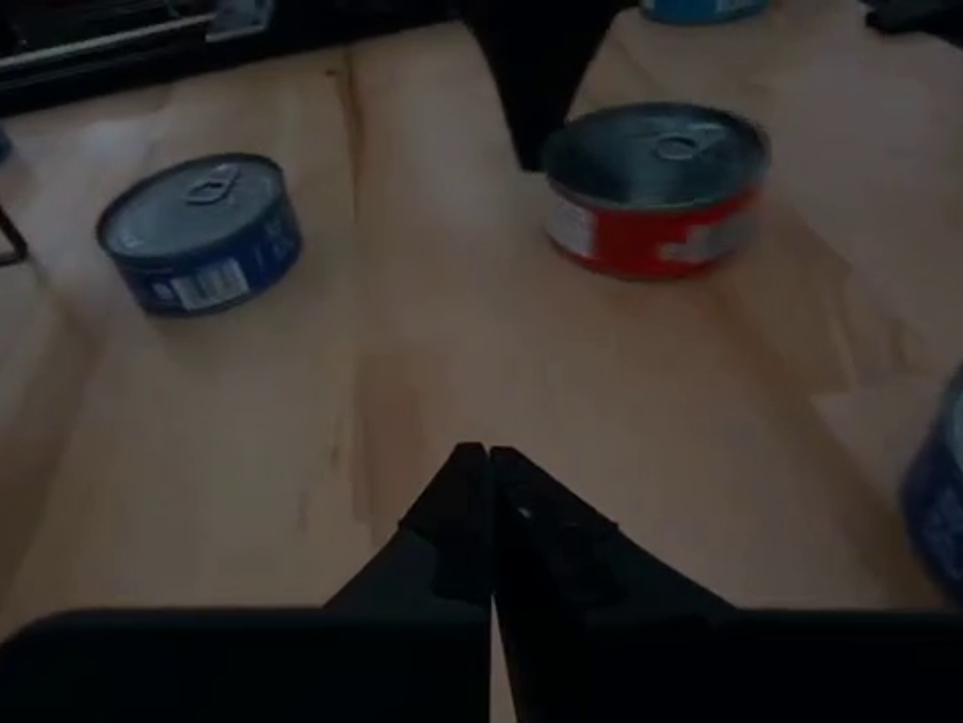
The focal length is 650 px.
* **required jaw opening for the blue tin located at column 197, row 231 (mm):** 75
